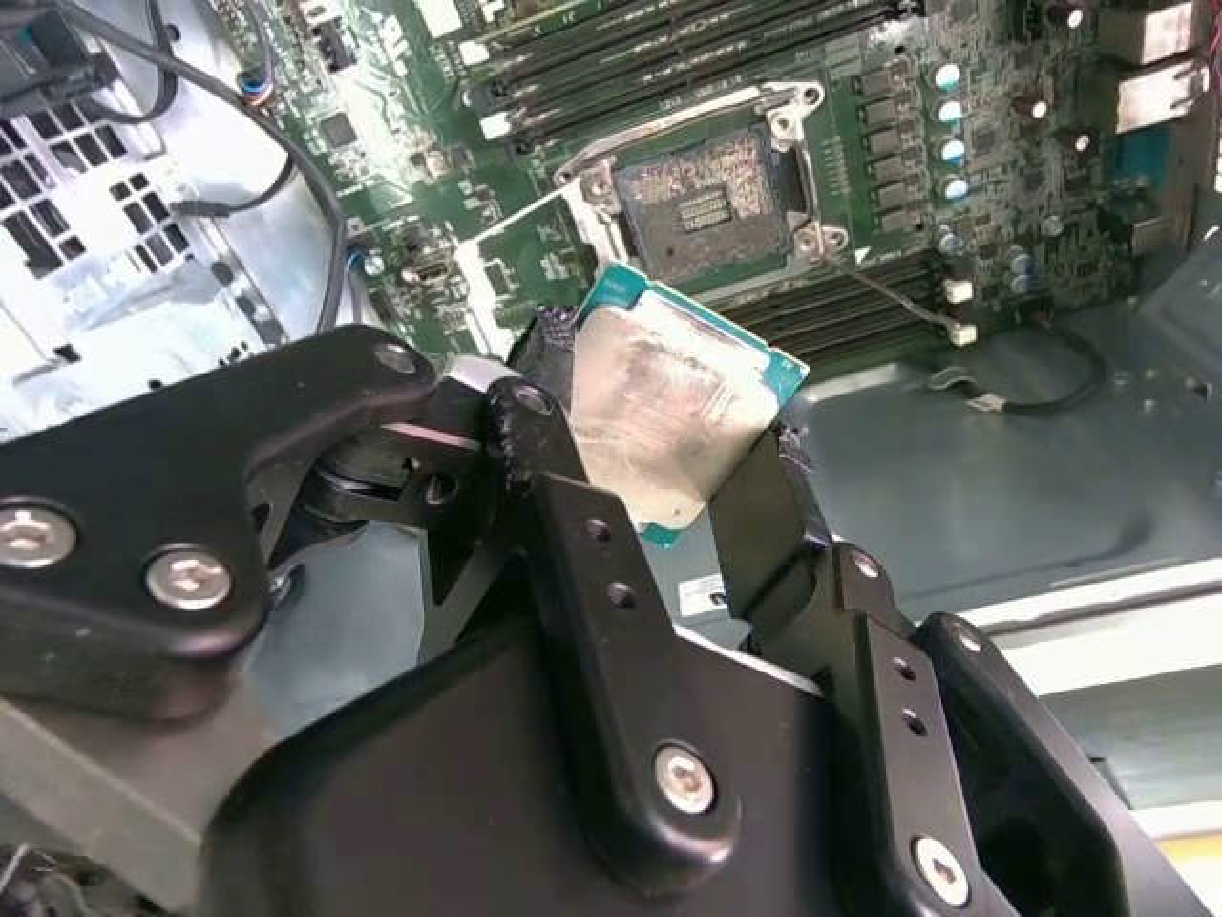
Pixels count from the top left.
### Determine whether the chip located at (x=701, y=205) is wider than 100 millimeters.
no

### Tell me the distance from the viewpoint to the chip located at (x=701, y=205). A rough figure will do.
29 centimeters

